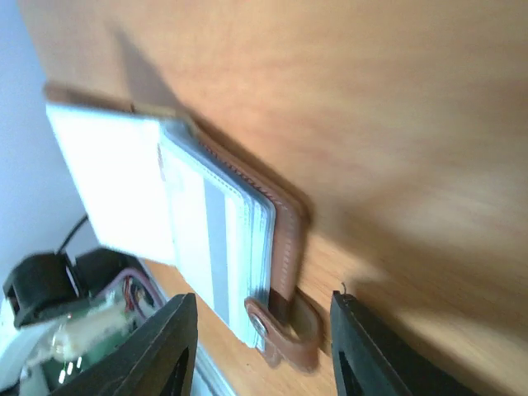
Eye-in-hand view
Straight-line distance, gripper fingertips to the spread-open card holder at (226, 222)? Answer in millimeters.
35
